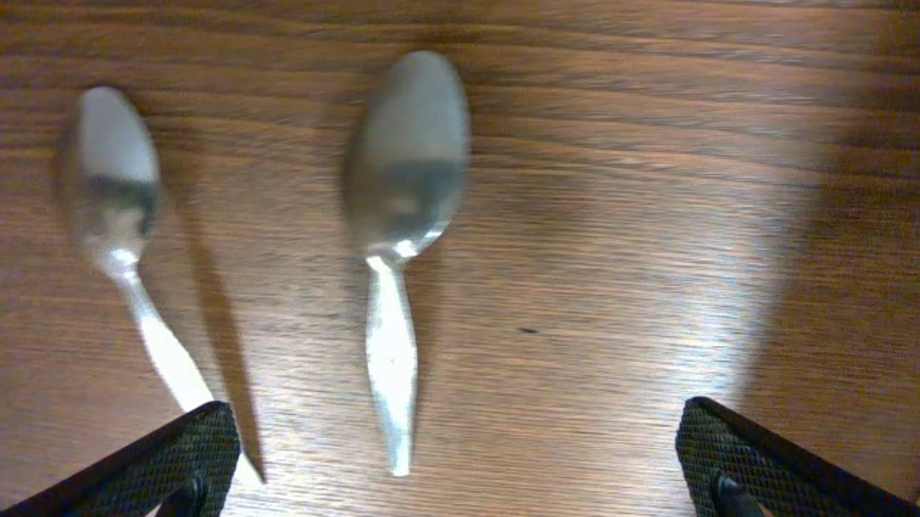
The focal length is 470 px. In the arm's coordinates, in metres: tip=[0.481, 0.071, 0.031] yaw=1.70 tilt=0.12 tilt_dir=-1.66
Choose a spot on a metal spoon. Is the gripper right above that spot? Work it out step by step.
Metal spoon: pixel (109, 174)
Spot straight below the gripper: (474, 324)
Offset right in the image ≈ -0.089 m
Offset up in the image ≈ 0.042 m
Image right, in the arm's axes = (cos(yaw), sin(yaw)) = (cos(1.70), sin(1.70)) = (-0.129, 0.992)
Image up, in the arm's axes = (-sin(yaw), cos(yaw)) = (-0.992, -0.129)
Move = offset right × image right + offset up × image up = -0.089 × (-0.129, 0.992) + 0.042 × (-0.992, -0.129) = (-0.030, -0.094) m
New position = tip + move = (0.481, 0.071) + (-0.030, -0.094) = (0.451, -0.023) m
Length of the move = √((-0.030)² + (-0.094)²) = 0.099 m
Lined up (within 0.02 m)? 0.099 ≥ 0.02, so no
